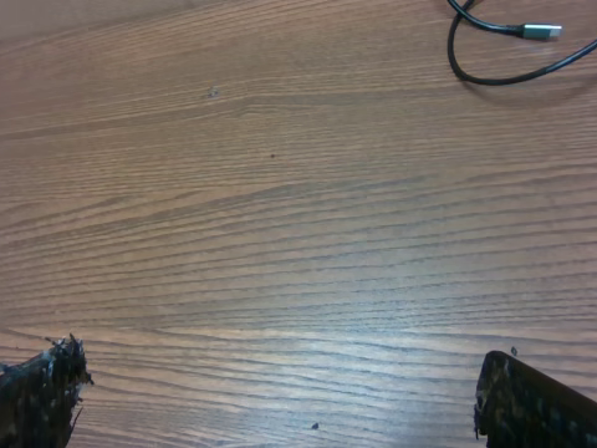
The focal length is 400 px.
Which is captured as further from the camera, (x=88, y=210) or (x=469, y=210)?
(x=88, y=210)

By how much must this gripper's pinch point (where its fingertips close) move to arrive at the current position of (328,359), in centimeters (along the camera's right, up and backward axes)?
(2.4, -5.7, -18.0)

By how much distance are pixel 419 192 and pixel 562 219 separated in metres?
0.099

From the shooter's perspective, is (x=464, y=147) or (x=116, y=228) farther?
(x=116, y=228)

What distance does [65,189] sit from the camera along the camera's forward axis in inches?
15.06

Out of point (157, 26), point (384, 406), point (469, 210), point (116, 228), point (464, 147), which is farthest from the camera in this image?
point (157, 26)

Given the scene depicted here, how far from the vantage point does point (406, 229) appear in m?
0.306

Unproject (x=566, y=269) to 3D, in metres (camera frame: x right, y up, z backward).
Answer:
(0.180, -0.030, -0.275)

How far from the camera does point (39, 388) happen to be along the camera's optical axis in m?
0.075

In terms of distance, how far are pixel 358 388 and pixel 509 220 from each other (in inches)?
6.32

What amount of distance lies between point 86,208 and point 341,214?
23.6 centimetres

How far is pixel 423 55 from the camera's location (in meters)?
0.377

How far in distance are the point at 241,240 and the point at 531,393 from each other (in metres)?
0.264

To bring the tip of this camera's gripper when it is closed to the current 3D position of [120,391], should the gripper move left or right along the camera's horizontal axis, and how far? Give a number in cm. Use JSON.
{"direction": "left", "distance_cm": 12.7}

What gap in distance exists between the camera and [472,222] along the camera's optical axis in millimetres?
300

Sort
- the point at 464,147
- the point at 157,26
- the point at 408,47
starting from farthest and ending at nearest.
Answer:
the point at 157,26 → the point at 408,47 → the point at 464,147

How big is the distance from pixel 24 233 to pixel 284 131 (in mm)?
262

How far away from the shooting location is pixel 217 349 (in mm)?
291

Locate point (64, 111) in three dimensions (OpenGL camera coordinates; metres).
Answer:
(-0.258, 0.124, -0.432)

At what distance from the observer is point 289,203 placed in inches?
13.12

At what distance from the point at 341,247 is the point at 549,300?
0.141 m

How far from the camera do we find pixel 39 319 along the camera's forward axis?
32.6cm

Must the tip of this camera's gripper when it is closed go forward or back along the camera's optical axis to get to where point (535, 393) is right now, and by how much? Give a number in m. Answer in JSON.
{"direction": "back", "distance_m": 0.019}

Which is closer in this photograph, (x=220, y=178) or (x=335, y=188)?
(x=335, y=188)

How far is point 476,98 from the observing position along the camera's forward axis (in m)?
0.346

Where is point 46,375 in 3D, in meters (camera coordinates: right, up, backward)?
(-0.050, -0.030, -0.078)

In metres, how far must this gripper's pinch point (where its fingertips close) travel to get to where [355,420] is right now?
0.189
